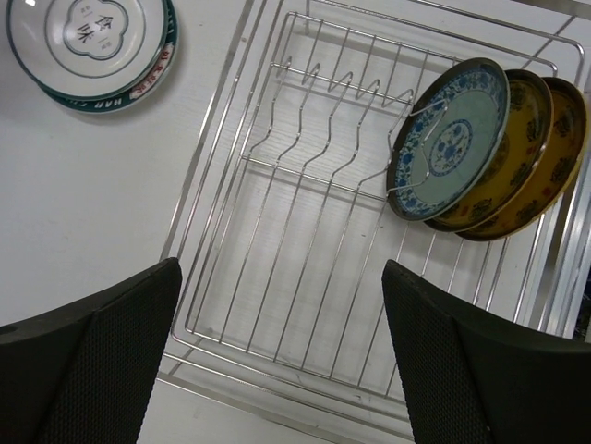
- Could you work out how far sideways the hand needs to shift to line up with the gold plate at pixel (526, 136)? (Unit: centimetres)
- right 19.1 cm
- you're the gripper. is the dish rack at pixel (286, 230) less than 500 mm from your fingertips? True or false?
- true
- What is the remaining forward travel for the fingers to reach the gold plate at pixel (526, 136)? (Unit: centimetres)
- 15.8 cm
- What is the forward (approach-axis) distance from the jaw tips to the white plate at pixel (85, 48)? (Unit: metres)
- 0.352 m
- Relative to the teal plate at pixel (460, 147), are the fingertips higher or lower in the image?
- lower
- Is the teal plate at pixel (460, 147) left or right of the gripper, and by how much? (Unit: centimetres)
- right 14.8 cm
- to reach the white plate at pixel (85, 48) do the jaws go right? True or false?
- false
